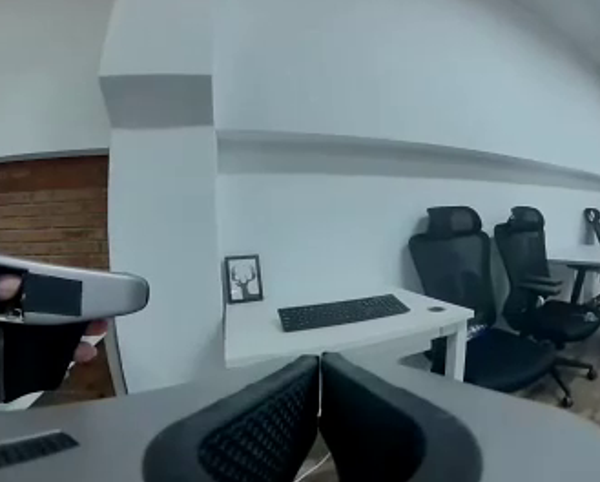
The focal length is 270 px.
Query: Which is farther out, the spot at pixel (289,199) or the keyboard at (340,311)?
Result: It would be the spot at pixel (289,199).
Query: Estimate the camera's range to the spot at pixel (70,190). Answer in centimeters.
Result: It's roughly 99.3 cm from the lens.
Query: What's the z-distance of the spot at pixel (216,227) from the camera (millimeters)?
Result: The depth is 1010 mm.
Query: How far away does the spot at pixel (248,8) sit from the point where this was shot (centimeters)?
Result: 103.2 cm from the camera.
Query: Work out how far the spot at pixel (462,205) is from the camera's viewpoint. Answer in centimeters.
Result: Roughly 152.8 cm.
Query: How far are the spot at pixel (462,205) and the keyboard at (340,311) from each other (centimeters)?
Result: Around 116.3 cm.
